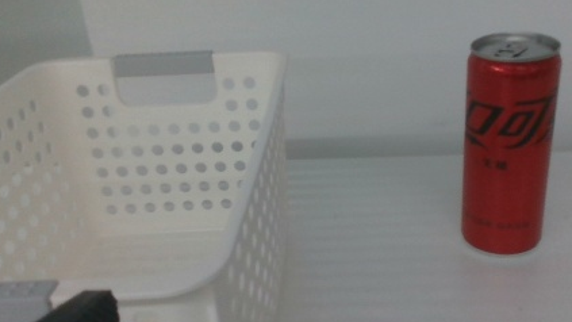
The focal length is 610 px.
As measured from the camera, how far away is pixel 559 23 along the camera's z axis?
21.33 inches

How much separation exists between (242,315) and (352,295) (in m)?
0.160

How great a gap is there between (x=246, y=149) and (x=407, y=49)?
0.211 meters

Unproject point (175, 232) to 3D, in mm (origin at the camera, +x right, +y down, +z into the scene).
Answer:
(-87, 56, 493)

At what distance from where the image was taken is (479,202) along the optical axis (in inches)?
16.14

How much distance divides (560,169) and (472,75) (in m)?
0.206

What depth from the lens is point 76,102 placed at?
46.0 cm

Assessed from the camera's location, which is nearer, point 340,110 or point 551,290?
point 551,290

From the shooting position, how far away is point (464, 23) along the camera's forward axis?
557 millimetres

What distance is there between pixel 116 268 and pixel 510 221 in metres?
0.285

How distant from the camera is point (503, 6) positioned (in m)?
0.543

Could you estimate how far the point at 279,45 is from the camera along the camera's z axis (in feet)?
1.953

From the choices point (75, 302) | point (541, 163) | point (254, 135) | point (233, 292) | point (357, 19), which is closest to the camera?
point (75, 302)

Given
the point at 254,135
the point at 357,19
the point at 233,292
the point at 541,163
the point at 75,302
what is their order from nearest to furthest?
the point at 75,302 → the point at 233,292 → the point at 541,163 → the point at 254,135 → the point at 357,19

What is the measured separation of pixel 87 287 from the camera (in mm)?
218

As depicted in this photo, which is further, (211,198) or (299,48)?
(299,48)

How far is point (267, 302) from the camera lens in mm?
353

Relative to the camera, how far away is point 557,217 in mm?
468

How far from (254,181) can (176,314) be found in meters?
0.079

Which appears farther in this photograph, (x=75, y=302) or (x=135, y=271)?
(x=135, y=271)

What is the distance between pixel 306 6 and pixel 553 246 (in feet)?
1.001

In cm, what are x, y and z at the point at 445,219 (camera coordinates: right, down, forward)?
(12.9, 4.8, 48.5)

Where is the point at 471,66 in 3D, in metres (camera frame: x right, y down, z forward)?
(0.117, -0.059, 0.379)
